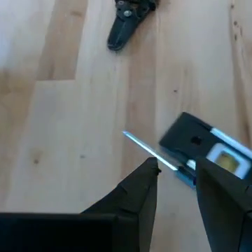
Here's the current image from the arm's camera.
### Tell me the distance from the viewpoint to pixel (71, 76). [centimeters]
25.5 centimeters

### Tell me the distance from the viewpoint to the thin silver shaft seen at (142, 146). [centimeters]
20.8 centimeters

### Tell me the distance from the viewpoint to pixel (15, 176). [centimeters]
22.1 centimeters

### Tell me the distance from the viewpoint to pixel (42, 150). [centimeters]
22.6 centimeters

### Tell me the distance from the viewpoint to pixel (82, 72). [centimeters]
25.5 centimeters

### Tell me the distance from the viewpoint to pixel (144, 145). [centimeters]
20.8 centimeters

